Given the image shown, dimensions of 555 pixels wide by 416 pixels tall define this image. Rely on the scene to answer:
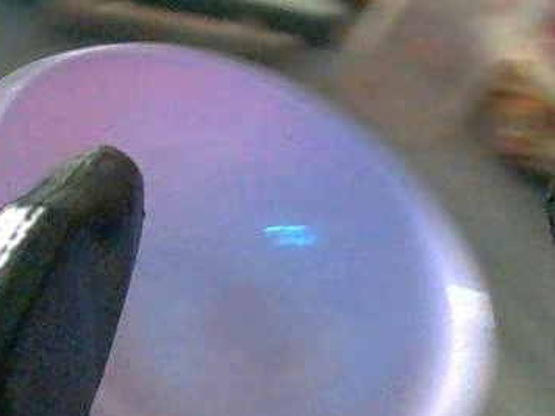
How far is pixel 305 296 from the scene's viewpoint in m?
0.211

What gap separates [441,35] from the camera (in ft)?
1.054

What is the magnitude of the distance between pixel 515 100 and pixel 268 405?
0.907ft

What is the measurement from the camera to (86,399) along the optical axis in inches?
3.26

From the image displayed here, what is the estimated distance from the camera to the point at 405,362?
0.594 feet

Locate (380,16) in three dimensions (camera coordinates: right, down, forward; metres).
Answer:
(0.057, -0.107, 0.340)

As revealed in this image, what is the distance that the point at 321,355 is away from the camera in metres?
0.200

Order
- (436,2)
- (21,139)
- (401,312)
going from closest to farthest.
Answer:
(21,139)
(401,312)
(436,2)

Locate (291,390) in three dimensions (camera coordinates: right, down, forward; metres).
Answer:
(0.004, 0.055, 0.196)

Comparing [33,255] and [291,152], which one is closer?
[33,255]

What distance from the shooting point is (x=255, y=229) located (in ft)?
0.719

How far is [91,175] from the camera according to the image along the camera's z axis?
0.280 feet

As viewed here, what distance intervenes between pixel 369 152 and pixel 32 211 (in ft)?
0.491

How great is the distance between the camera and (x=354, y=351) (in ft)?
0.637

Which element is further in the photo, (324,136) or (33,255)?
(324,136)

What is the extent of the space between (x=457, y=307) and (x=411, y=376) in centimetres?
2.4

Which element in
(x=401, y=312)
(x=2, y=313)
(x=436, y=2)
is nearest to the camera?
(x=2, y=313)

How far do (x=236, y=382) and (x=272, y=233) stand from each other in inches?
2.01

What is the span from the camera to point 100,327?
0.085 metres

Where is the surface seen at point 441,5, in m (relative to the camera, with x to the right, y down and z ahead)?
(0.085, -0.105, 0.315)

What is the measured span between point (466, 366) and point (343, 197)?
6.7cm

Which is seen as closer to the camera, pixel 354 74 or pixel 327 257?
pixel 327 257

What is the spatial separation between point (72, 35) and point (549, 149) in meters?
0.281
